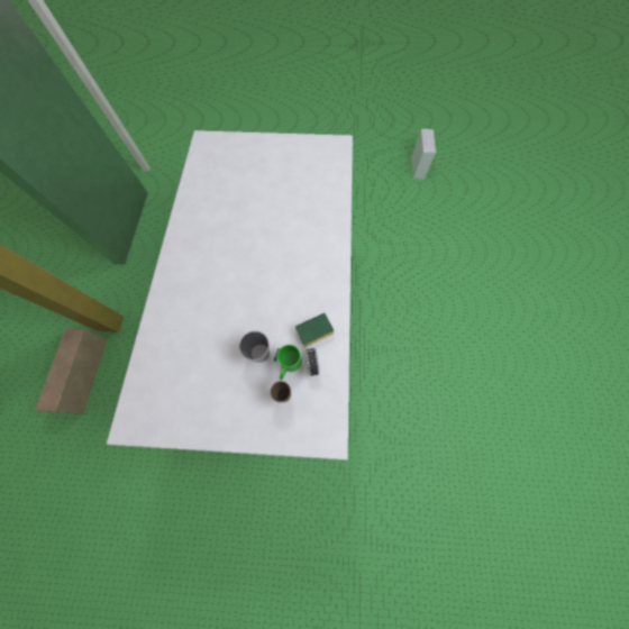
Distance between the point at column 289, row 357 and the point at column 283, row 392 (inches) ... 4 inches
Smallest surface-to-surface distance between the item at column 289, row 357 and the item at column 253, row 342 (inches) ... 1 inch
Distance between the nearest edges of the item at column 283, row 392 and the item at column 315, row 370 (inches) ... 3 inches
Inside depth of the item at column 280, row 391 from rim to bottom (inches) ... 4 inches
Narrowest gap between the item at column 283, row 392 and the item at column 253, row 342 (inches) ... 3 inches
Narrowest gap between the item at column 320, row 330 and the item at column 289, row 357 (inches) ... 1 inch
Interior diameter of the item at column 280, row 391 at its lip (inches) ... 2 inches
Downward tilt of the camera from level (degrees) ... 69 deg
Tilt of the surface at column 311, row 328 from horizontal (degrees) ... 0 deg
